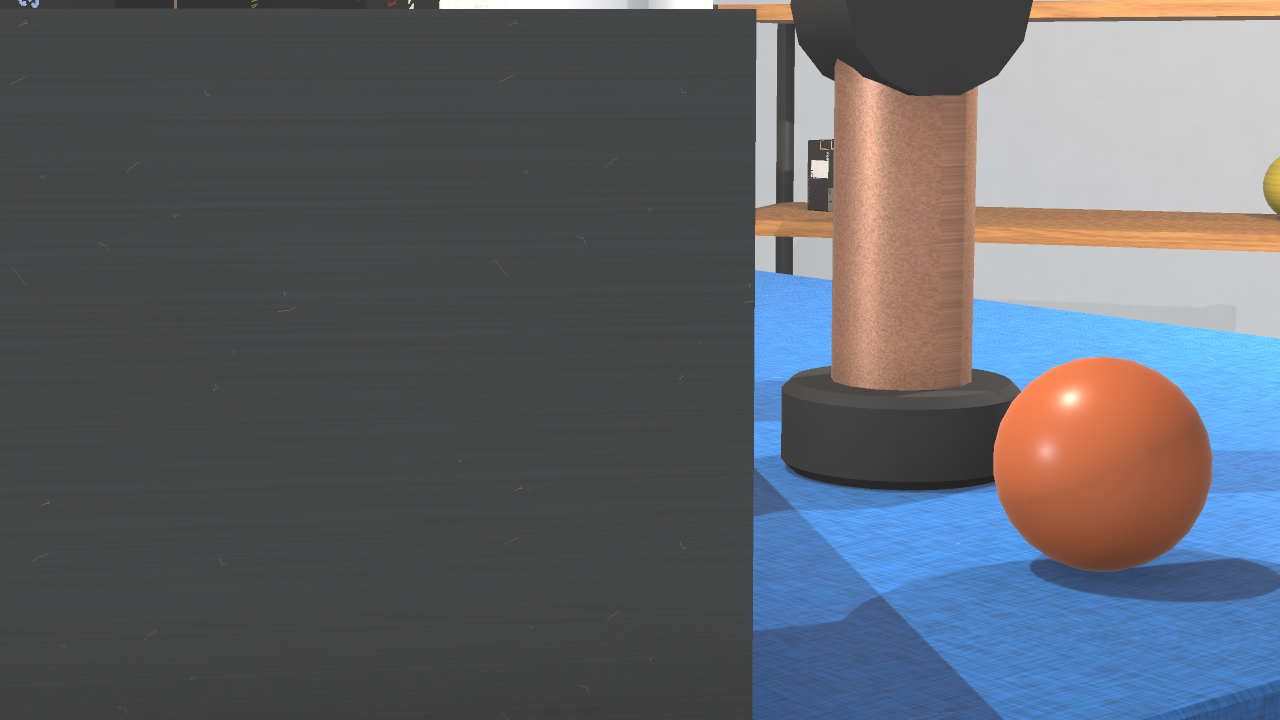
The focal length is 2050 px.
Looking at this photo, what's the depth of the ball at [1102, 464]? Use inches. Answer in JSON.

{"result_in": 23.8}

Give me the depth of the point at [663, 591]. Use inches. Answer in JSON.

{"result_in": 18.6}

The point at [34, 396] — depth? Use inches. Answer in JSON.

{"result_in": 17.5}

In this picture, how far from the camera is the point at [122, 443]? Use inches. Answer in JSON.

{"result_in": 17.7}

